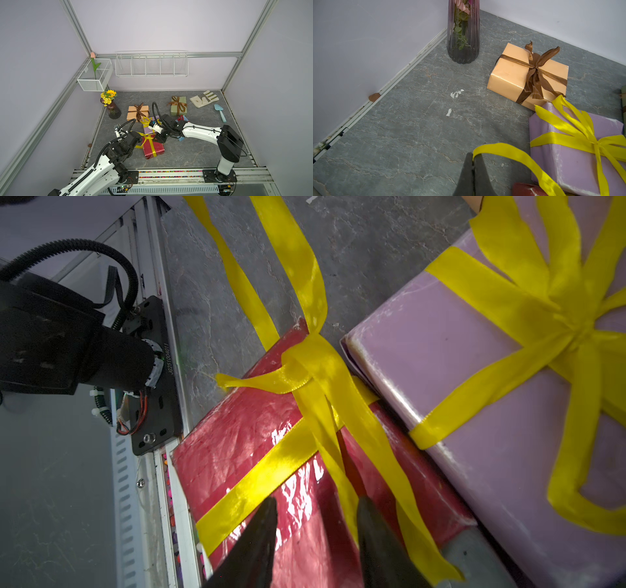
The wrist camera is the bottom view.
left/right shift for the red box at x=243, y=433 ... left by 4.6 centimetres
the red box at x=243, y=433 depth value ... 13.9 centimetres
